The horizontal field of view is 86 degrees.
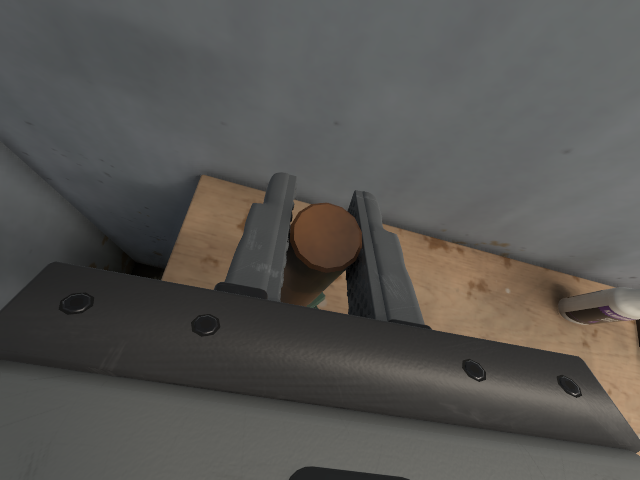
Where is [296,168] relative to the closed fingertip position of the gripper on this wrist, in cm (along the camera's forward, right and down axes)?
(32.2, -3.3, -8.2)

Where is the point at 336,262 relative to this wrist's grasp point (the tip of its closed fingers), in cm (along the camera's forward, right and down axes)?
(-4.2, 0.5, 2.4)

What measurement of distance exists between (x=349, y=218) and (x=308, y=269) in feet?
0.074

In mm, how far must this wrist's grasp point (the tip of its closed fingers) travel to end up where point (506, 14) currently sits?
212

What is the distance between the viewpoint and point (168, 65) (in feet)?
1.134

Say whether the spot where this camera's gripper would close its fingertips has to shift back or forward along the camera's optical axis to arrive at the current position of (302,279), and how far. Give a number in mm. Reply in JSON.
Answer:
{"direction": "back", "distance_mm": 28}

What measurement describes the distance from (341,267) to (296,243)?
0.016m

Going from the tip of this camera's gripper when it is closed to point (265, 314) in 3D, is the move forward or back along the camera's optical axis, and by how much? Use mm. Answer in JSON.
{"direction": "back", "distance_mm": 88}

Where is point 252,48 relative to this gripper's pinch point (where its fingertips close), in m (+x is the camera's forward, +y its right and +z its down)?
(0.155, -0.061, -0.156)

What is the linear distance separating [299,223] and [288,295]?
56mm

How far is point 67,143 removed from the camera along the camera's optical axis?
21.15 inches

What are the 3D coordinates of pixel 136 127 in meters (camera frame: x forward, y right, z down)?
(0.459, -0.247, -0.151)

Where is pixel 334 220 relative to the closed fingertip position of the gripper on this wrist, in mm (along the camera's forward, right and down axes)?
(-37, 5, 10)

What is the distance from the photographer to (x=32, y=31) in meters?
0.340

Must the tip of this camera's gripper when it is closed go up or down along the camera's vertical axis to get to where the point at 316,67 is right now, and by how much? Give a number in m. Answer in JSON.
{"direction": "up", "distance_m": 0.141}

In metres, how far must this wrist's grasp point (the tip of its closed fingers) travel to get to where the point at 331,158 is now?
0.298

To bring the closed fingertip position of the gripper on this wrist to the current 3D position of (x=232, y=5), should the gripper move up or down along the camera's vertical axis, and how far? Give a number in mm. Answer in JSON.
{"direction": "up", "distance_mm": 171}

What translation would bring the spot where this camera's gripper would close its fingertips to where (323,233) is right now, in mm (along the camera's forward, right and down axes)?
(-39, 1, 15)

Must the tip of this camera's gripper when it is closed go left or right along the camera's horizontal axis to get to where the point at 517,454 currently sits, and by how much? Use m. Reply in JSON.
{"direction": "right", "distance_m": 0.030}

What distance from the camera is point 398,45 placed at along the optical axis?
0.909ft
